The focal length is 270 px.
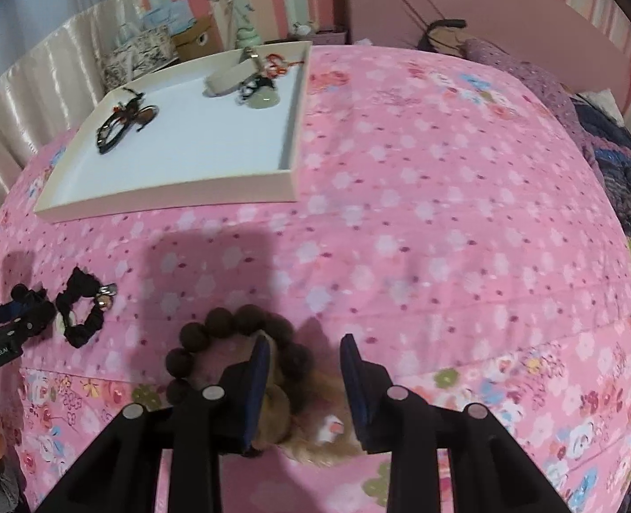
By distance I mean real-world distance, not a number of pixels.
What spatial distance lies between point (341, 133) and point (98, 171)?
290 mm

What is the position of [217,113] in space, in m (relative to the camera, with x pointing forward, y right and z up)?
(0.258, -0.105, 0.159)

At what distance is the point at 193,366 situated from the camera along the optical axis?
6.01 inches

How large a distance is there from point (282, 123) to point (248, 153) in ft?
0.155

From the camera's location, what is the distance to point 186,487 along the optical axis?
35mm

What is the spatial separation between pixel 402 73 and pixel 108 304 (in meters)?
0.377

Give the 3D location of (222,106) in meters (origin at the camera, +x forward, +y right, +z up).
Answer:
(0.263, -0.102, 0.170)

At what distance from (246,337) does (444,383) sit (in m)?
0.124

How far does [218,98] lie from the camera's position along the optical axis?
272mm

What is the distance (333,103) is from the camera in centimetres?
24.6

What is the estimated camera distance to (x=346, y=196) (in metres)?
0.198

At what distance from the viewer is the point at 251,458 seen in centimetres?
12.5

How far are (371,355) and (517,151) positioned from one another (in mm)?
246

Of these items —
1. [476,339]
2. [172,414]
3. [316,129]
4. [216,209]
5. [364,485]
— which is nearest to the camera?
[172,414]

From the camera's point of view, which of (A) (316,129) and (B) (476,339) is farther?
(A) (316,129)

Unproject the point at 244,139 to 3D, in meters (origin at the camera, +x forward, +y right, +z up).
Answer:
(0.234, -0.065, 0.110)

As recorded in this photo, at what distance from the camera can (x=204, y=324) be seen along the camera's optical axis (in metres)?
0.164

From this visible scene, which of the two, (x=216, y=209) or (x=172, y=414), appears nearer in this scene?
(x=172, y=414)

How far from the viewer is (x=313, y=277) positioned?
174 mm

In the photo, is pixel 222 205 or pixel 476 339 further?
pixel 222 205

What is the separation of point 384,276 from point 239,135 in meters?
0.186

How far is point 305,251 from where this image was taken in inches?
7.19

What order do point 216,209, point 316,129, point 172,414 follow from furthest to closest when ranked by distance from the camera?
1. point 316,129
2. point 216,209
3. point 172,414
